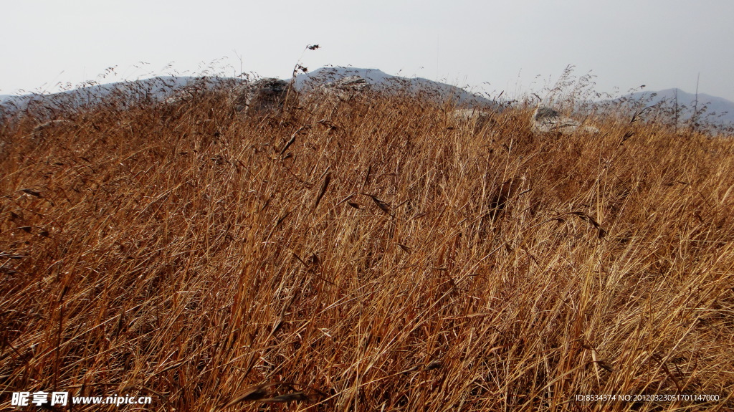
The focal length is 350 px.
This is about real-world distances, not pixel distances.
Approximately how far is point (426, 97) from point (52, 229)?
4662 millimetres

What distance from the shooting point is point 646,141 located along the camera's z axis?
181 inches

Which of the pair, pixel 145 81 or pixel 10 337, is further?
pixel 145 81

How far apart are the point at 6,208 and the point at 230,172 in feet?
3.34

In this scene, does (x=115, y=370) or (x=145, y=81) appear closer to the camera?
(x=115, y=370)

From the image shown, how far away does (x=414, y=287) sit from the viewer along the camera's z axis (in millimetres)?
1235

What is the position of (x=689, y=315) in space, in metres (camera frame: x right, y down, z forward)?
(1.17, 0.40, 1.29)

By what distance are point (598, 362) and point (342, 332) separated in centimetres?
80

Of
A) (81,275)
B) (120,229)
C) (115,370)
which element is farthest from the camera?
(120,229)

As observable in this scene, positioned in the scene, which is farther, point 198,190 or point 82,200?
point 198,190

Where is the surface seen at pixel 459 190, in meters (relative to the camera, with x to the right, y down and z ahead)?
(0.54, -0.09, 2.07)

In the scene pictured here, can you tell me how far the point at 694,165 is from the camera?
132 inches

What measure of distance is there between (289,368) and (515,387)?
813 millimetres

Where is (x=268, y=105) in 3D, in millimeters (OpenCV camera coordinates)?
(-1415, -1441, 5094)

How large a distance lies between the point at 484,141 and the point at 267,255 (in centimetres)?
274

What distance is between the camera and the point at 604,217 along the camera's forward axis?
2020 mm

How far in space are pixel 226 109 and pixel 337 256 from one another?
353 cm

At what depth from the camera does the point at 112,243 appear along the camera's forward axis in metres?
1.49

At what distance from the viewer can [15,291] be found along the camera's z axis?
133cm

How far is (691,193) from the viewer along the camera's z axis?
254cm

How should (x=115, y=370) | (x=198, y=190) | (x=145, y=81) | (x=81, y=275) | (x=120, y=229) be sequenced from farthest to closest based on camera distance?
(x=145, y=81), (x=198, y=190), (x=120, y=229), (x=81, y=275), (x=115, y=370)

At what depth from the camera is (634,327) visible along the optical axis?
147 centimetres

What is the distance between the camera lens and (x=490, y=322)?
1.31 m
